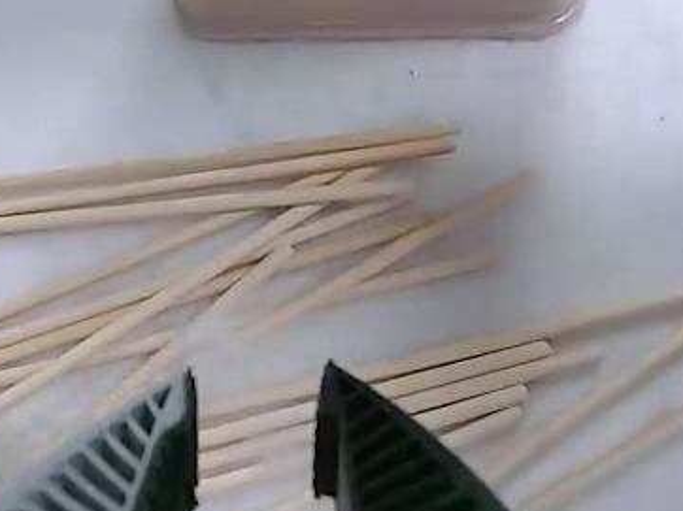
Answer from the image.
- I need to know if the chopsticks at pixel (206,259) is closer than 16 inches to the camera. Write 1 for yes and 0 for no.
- 1
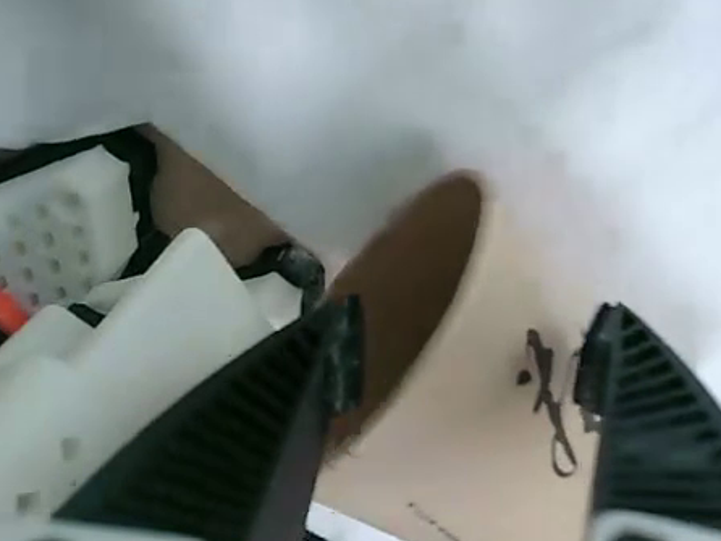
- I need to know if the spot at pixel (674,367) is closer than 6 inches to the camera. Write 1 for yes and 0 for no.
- 1
